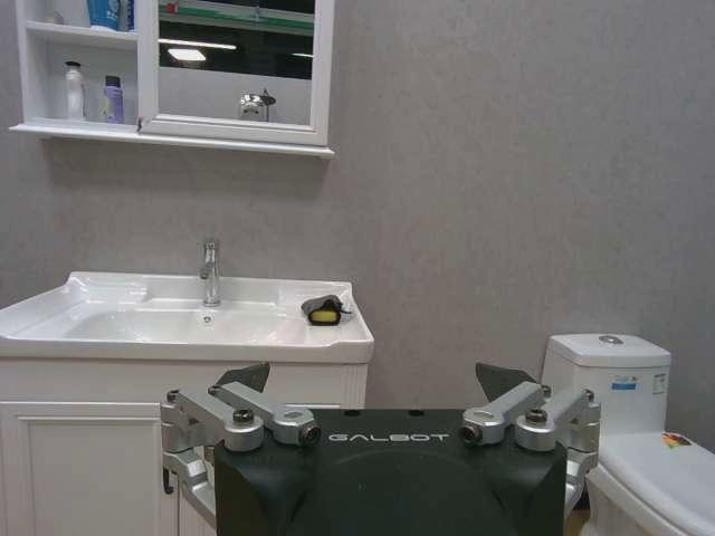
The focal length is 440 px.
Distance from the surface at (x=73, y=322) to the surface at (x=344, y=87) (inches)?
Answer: I'd say 36.8 inches.
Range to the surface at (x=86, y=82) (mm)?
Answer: Close to 1157 millimeters.
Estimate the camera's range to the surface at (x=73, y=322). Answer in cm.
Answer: Maybe 102.8 centimeters.
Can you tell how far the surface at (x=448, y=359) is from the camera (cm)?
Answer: Its depth is about 143.6 centimeters.
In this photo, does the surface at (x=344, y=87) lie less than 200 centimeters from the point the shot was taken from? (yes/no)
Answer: Yes
